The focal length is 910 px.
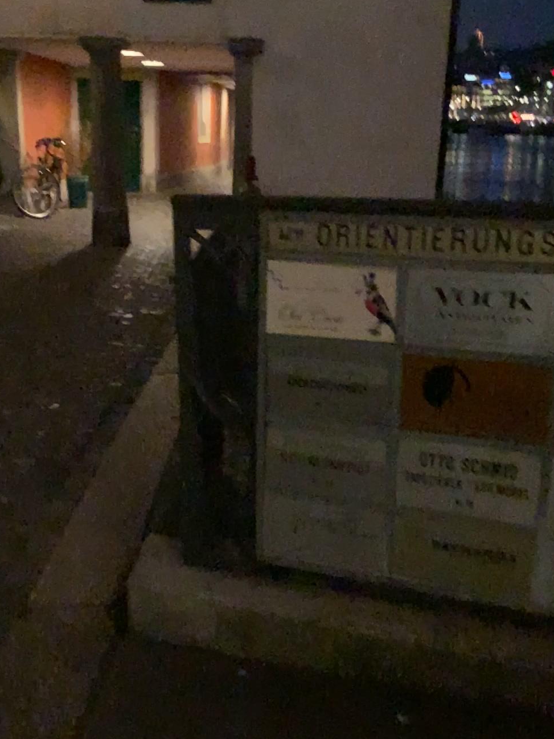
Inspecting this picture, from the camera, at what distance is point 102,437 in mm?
4377

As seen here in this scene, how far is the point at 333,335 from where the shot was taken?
2.16m

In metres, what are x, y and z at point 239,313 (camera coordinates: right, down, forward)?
(-0.12, -0.18, 2.97)

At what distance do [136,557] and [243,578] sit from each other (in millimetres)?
406

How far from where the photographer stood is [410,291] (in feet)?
6.80

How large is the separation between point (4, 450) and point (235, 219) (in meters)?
2.34

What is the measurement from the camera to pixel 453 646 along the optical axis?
2163 mm

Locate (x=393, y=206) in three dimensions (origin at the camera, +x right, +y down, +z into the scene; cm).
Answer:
(26, -36, 205)

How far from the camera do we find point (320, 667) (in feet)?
7.38

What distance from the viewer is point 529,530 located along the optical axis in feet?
6.86

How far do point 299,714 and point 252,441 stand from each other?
693mm

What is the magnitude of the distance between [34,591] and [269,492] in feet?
3.03

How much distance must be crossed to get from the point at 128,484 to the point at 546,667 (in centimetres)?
199

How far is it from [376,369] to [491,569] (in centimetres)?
55

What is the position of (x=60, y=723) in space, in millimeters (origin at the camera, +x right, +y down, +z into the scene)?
(-522, 853, 2145)

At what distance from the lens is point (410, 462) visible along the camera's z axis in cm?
217

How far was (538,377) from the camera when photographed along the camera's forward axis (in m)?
2.00

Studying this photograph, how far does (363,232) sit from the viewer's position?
2082 mm
